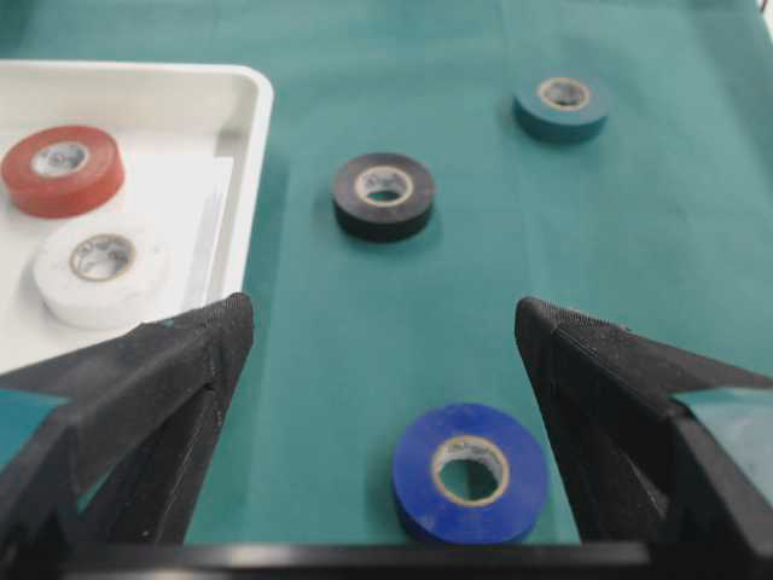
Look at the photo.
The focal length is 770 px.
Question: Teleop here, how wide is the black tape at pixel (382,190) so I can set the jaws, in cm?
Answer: 6.3cm

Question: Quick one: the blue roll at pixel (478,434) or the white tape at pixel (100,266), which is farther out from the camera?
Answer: The white tape

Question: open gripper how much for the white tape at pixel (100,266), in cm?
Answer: 7.4cm

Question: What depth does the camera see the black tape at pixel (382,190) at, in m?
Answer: 0.518m

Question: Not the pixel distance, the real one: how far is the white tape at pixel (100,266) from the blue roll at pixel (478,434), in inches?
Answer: 9.4in

